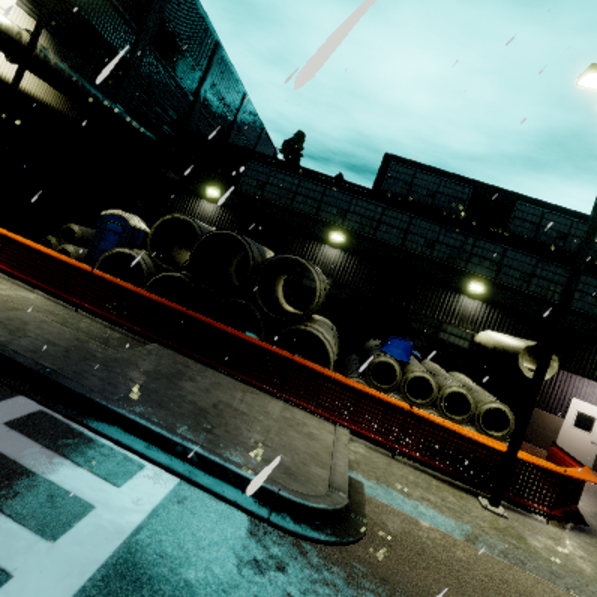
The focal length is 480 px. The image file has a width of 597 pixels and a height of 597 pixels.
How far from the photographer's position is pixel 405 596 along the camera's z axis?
693 cm

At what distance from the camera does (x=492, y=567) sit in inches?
354

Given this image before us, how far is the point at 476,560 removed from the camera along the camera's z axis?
8.99 metres

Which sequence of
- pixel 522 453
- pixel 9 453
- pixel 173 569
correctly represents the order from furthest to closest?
pixel 522 453 > pixel 9 453 > pixel 173 569

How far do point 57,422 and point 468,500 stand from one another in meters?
8.78

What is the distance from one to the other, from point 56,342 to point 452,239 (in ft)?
53.6

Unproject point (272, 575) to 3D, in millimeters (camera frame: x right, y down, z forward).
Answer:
(-356, 3125, 6047)

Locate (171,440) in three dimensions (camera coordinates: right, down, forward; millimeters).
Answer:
(-1991, 2115, 7577)

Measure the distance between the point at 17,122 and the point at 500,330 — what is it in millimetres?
20195

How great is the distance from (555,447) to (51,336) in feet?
48.6

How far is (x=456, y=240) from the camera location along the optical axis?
20751mm

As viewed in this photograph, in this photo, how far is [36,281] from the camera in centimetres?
1312

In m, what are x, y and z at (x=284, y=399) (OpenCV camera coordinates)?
(-0.43, 2.40, 12.38)

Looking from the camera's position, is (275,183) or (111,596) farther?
(275,183)

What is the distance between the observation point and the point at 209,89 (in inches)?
1176

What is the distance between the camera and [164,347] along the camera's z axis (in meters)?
12.7

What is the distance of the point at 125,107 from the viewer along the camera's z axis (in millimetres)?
21617

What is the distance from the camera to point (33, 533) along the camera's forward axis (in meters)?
4.89

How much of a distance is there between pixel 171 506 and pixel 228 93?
32.2 meters

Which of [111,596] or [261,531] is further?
[261,531]

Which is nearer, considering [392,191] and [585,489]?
[585,489]

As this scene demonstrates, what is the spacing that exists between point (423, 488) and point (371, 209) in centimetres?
1277

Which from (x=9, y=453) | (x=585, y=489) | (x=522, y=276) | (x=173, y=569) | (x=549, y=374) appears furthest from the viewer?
(x=522, y=276)
